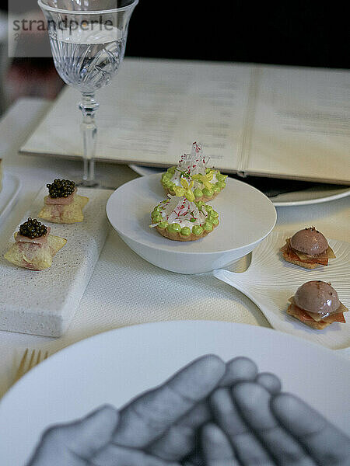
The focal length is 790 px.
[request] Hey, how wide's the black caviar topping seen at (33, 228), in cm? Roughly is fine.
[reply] 2cm
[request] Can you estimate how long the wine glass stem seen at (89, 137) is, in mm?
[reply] 83mm
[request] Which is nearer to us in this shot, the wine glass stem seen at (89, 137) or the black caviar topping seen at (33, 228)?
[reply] the black caviar topping
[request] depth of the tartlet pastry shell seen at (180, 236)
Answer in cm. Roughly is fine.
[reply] 58cm
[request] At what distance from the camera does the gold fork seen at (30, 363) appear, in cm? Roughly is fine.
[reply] 52cm
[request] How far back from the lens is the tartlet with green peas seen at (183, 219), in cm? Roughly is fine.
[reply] 58cm
